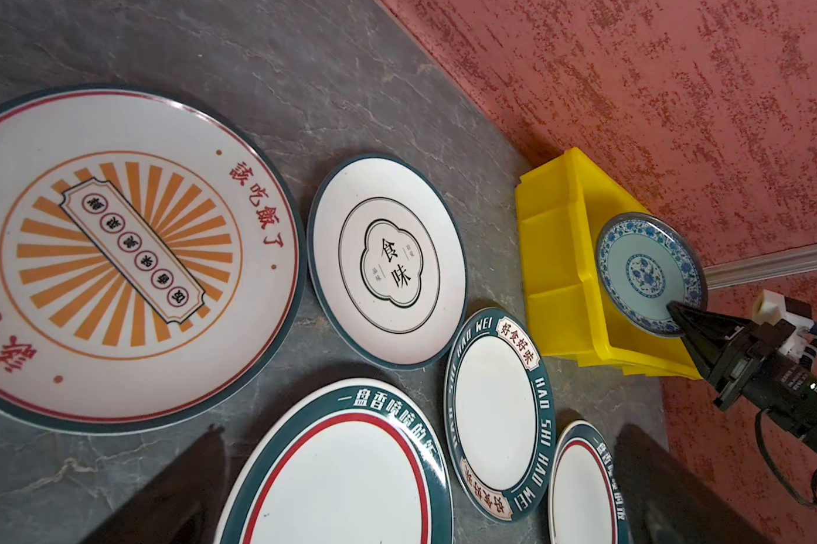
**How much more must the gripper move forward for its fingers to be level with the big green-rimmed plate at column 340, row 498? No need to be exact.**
About 0.10 meters along the axis.

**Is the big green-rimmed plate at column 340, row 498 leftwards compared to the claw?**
Yes

